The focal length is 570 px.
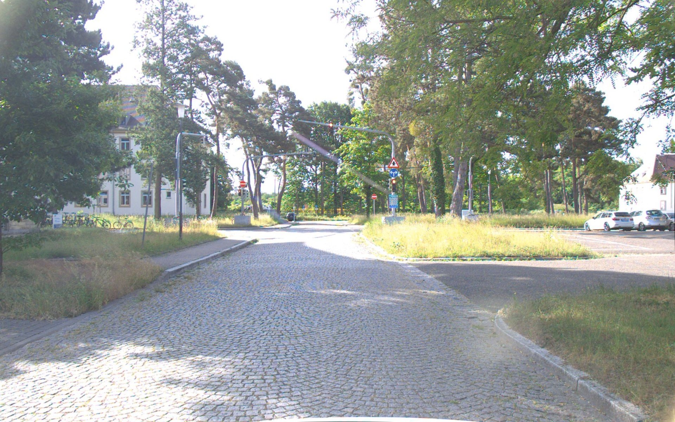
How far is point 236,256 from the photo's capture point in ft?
67.1

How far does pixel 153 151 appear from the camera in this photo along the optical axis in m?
50.5

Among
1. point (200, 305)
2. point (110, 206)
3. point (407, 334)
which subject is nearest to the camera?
point (407, 334)

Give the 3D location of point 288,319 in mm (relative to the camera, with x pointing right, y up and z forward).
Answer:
(-771, -1512, 8030)

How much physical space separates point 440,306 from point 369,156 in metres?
59.8

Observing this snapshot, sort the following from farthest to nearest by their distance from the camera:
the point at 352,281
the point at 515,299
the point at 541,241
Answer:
the point at 541,241 > the point at 352,281 > the point at 515,299

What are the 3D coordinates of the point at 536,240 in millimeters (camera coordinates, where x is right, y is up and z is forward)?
(6844, -1100, 20100)

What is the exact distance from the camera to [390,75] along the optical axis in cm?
958

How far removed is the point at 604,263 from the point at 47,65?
14748 millimetres

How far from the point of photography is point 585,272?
1378 cm

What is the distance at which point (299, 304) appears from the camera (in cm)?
932

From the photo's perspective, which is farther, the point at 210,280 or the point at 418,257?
the point at 418,257

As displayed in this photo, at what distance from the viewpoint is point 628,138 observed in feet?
30.2

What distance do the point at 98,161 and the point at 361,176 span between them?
56.2m

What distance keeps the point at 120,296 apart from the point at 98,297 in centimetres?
104

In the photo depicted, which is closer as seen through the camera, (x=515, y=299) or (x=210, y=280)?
(x=515, y=299)

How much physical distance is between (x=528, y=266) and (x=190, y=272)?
9.07 metres

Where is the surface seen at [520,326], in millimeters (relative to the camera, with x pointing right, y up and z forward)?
(2297, -1472, 7346)

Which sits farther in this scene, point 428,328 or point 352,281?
point 352,281

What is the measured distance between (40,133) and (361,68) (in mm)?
6561

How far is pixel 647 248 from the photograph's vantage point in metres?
22.3

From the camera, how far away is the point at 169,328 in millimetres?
7694

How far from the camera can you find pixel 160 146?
5077 cm
